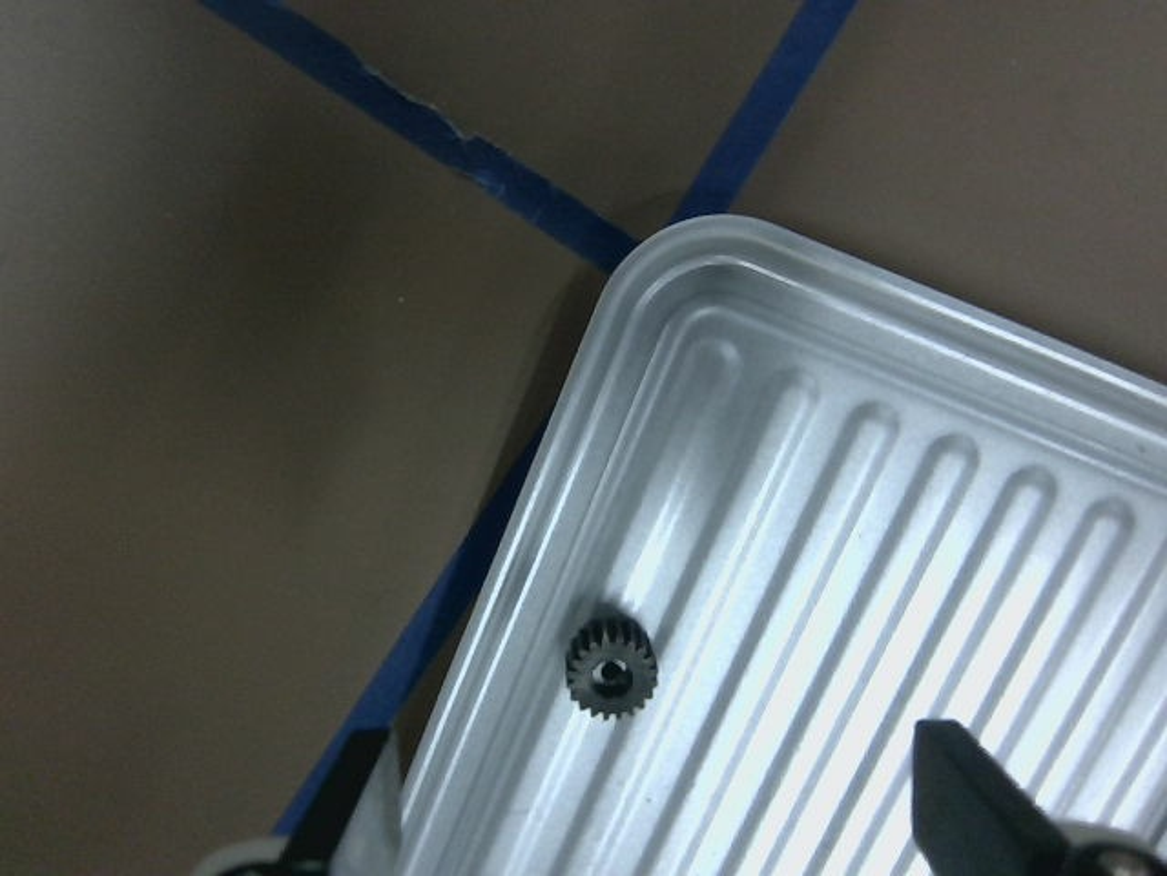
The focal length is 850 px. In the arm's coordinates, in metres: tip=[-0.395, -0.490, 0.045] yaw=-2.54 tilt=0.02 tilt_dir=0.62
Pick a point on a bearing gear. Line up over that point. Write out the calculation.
Bearing gear: at (609, 652)
Where the gripper would land: (642, 673)
Gap right in the picture: about -0.007 m
Gap up in the picture: about 0.006 m
Picture right, in the arm's axes = (cos(yaw), sin(yaw)) = (cos(-2.54), sin(-2.54)) = (-0.824, -0.566)
Picture up, in the arm's axes = (-sin(yaw), cos(yaw)) = (0.566, -0.824)
Move = gap right * picture right + gap up * picture up = -0.007 * (-0.824, -0.566) + 0.006 * (0.566, -0.824) = (0.009, -0.001) m
New position = tip + move = (-0.395, -0.490) + (0.009, -0.001) = (-0.386, -0.491) m
Distance to move = sqrt(0.009^2 + (-0.001)^2) = 0.009 m
Already lined up (within 0.02 m)? 0.009 < 0.02, so yes
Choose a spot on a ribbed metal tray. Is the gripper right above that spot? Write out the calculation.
Ribbed metal tray: at (872, 506)
Where the gripper would land: (642, 673)
Gap right in the picture: about 0.055 m
Gap up in the picture: about 0.036 m
Picture right, in the arm's axes = (cos(yaw), sin(yaw)) = (cos(-2.54), sin(-2.54)) = (-0.824, -0.566)
Picture up, in the arm's axes = (-sin(yaw), cos(yaw)) = (0.566, -0.824)
Move = gap right * picture right + gap up * picture up = 0.055 * (-0.824, -0.566) + 0.036 * (0.566, -0.824) = (-0.025, -0.061) m
New position = tip + move = (-0.395, -0.490) + (-0.025, -0.061) = (-0.420, -0.551) m
Distance to move = sqrt((-0.025)^2 + (-0.061)^2) = 0.066 m
Lined up (within 0.02 m)? 0.066 >= 0.02, so no
